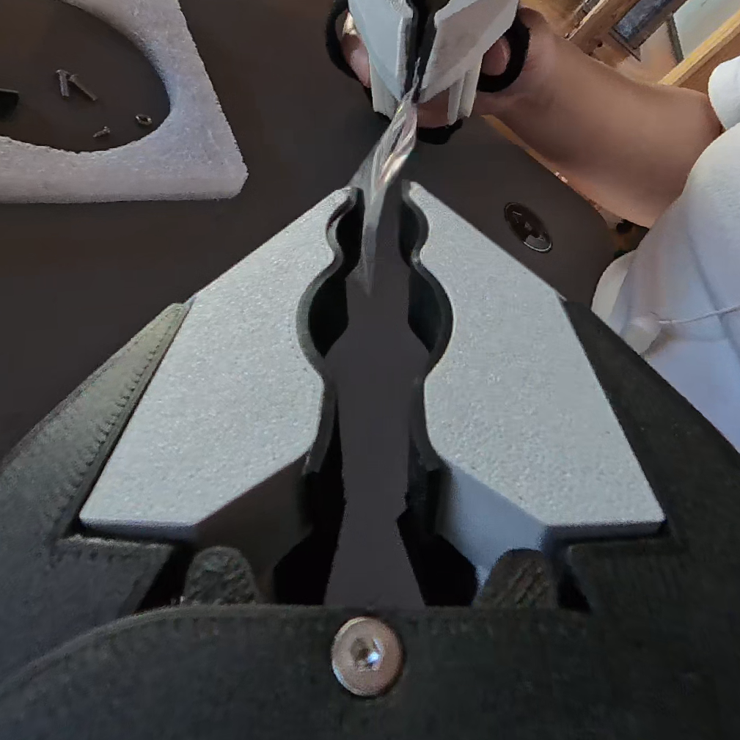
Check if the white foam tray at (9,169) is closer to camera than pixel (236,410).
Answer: No
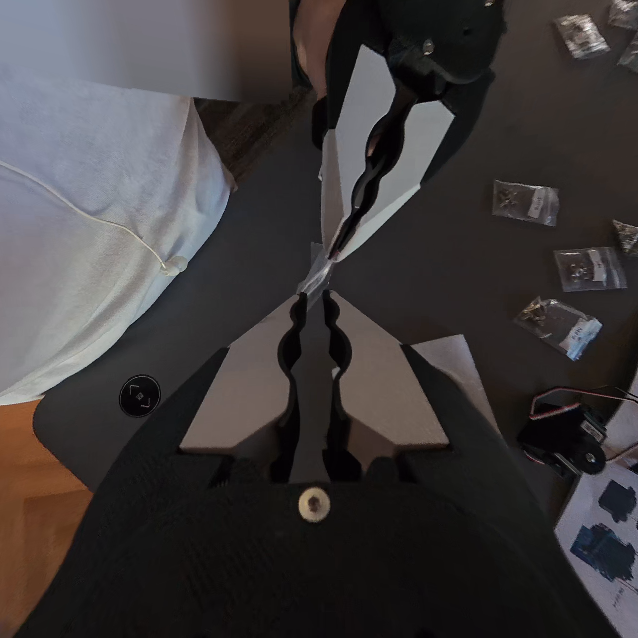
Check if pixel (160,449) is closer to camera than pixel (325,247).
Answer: Yes
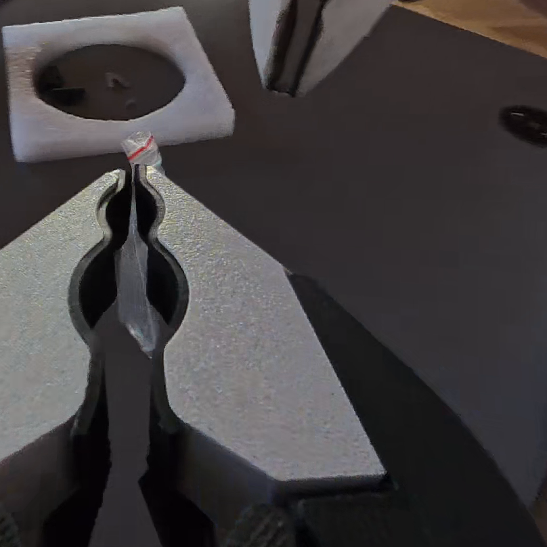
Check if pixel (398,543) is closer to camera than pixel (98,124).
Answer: Yes
